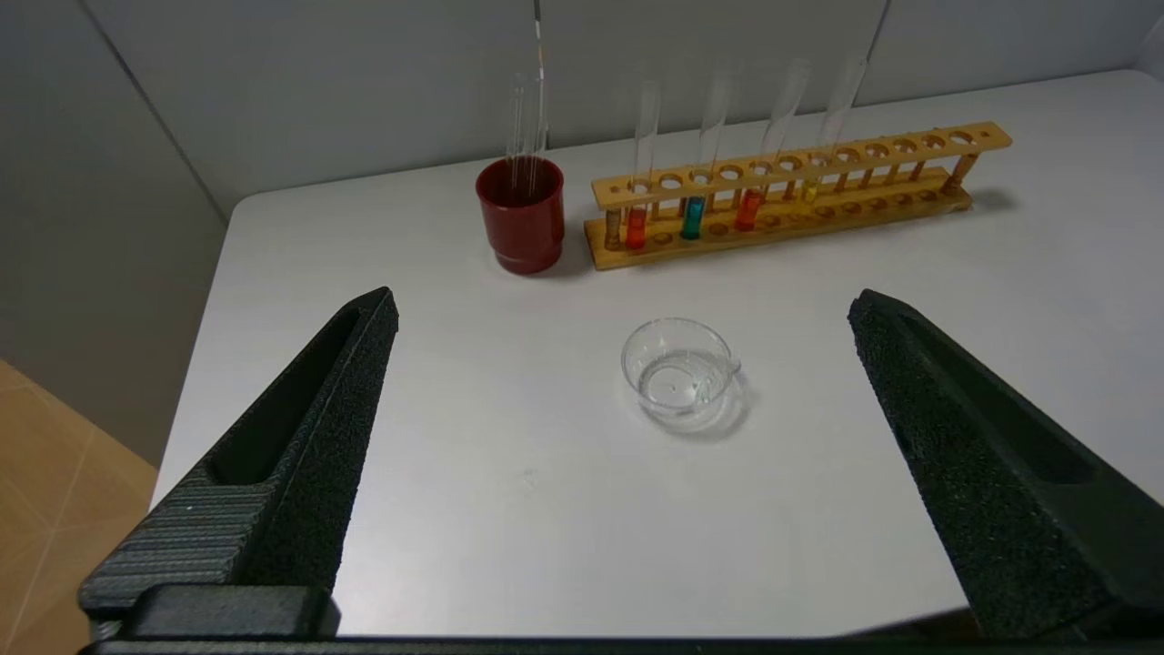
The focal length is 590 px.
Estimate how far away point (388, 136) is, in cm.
67.9
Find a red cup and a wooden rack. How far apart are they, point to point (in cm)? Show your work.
Red cup: pixel (523, 215), depth: about 52.0 cm
Wooden rack: pixel (858, 198), depth: about 60.8 cm
Gap in the image plane: about 34.3 cm
Depth gap = 60.8 - 52.0 = 8.8 cm
Total distance = sqrt(gap in the image plane^2 + depth gap^2) = sqrt(34.3^2 + 8.8^2) = 35.4 cm
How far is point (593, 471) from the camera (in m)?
0.450
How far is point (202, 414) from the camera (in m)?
0.499
